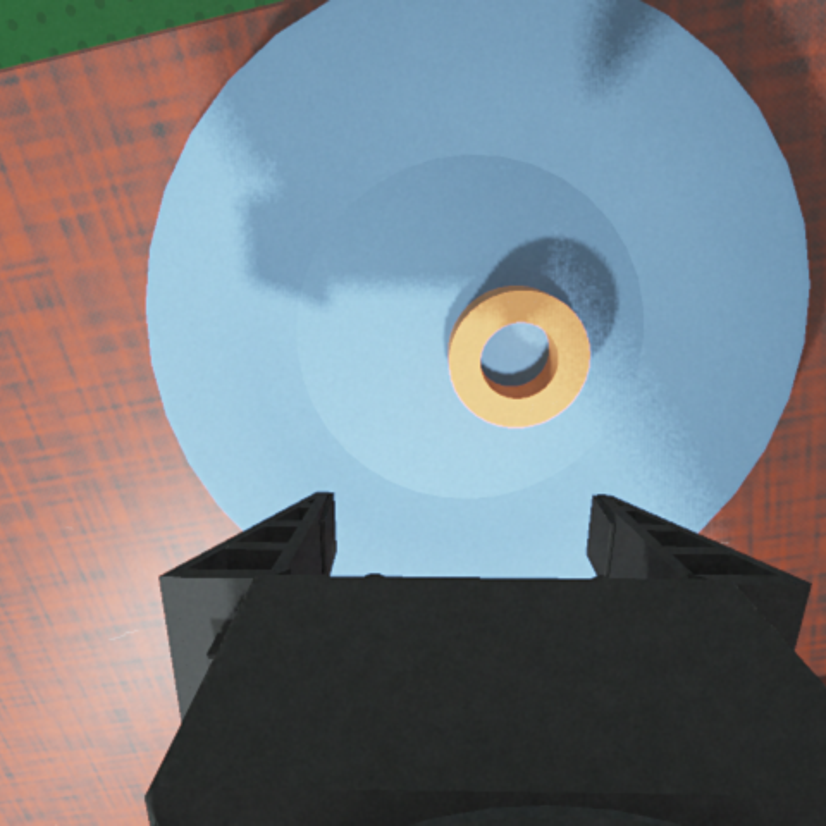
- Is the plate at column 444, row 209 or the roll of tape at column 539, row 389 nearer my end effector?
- the roll of tape
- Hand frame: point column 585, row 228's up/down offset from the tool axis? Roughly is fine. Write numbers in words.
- seven centimetres up
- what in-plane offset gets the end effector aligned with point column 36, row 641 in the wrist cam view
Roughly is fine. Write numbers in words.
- twenty-two centimetres left, fifteen centimetres down
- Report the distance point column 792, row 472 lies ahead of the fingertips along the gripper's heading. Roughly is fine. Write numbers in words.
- twelve centimetres
